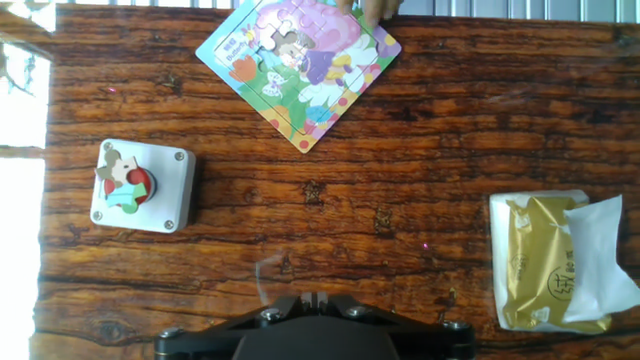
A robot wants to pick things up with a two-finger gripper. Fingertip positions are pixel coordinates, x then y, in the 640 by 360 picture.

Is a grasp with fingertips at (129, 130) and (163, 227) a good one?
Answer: Yes

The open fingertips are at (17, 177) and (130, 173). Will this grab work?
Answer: No

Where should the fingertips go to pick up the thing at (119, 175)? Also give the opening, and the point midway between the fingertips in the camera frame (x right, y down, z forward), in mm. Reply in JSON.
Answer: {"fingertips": [[121, 233], [140, 129]], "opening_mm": 87, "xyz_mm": [-158, 5, 373]}

